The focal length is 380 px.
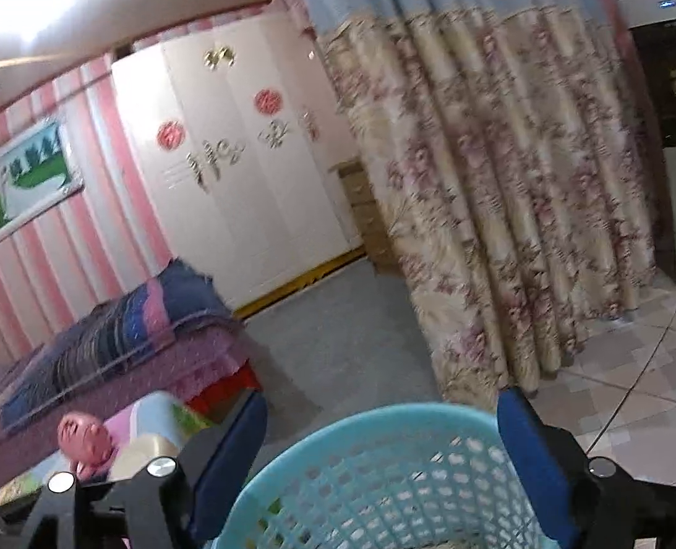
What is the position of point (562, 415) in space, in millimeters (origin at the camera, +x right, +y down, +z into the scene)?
(536, 342, 759)

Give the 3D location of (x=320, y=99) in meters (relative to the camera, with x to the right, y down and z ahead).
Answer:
(-0.168, -1.383, 2.794)

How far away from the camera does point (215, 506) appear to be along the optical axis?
82 millimetres

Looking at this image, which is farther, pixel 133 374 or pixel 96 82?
pixel 96 82

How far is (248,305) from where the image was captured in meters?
2.666

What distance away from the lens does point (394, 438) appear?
31.3cm

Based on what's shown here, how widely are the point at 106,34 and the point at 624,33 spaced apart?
3.453 m

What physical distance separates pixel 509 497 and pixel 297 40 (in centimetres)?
323.4

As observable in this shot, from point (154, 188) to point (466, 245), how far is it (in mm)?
2294

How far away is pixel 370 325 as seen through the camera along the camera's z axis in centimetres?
177.1

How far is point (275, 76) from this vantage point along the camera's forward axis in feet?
8.645

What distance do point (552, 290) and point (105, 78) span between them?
11.792 ft

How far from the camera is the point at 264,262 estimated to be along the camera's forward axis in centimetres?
270.5

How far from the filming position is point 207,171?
2.497 meters

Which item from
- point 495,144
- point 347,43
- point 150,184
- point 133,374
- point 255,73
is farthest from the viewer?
point 255,73

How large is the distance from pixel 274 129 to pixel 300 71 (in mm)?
556

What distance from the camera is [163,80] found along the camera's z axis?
2299mm

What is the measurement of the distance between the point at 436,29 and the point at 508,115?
0.242 m

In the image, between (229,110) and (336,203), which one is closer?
(229,110)

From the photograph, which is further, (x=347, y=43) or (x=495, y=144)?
(x=495, y=144)

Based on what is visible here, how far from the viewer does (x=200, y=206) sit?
98.29 inches

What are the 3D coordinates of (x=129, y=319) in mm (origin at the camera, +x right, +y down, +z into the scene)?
(-762, 153, 1231)

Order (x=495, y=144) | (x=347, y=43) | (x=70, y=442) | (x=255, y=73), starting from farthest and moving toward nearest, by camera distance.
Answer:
(x=255, y=73) → (x=495, y=144) → (x=347, y=43) → (x=70, y=442)
